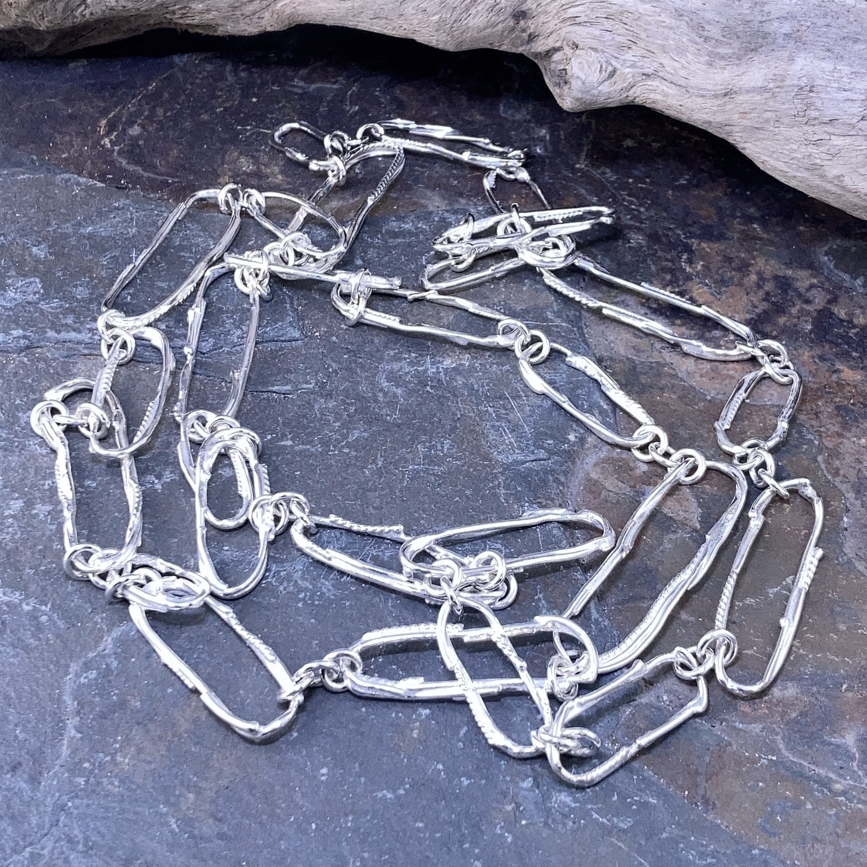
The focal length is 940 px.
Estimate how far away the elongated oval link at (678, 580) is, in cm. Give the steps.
Edges: (727, 463), (611, 671)
True span ~ 4.3 cm
Span in the image = sqrt((727 - 611)**2 + (671 - 463)**2) = 238 px
Depth = focal length * true span / span in the image = 940 * 4.3 / 238 = 17.0 cm
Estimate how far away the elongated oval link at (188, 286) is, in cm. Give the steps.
Edges: (237, 186), (119, 328)
True span ~ 4.1 cm
Span in the image = sqrt((237 - 119)**2 + (328 - 186)**2) = 185 px
Depth = focal length * true span / span in the image = 940 * 4.1 / 185 = 20.8 cm
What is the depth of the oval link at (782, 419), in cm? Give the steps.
Edges: (763, 367), (763, 449)
True span ~ 1.6 cm
Span in the image = 449 - 367 = 82 px
Depth = focal length * true span / span in the image = 940 * 1.6 / 82 = 18.3 cm
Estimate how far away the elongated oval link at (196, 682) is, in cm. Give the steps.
Edges: (129, 614), (301, 701)
True span ~ 3.2 cm
Span in the image = sqrt((301 - 129)**2 + (701 - 614)**2) = 193 px
Depth = focal length * true span / span in the image = 940 * 3.2 / 193 = 15.6 cm
